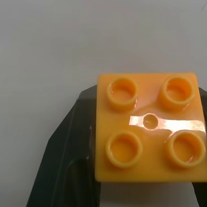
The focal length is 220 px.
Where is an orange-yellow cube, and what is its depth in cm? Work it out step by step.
Pixel: (153, 126)
Edge pixels: (96, 127), (205, 127)
Span in pixels = 205 - 96 = 109 px
True span ~ 3.4 cm
Depth = focal length * true span / span in pixels = 220 * 3.4 / 109 = 6.9 cm
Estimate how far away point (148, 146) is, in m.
0.07
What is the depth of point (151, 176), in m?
0.06
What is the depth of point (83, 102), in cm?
7.8
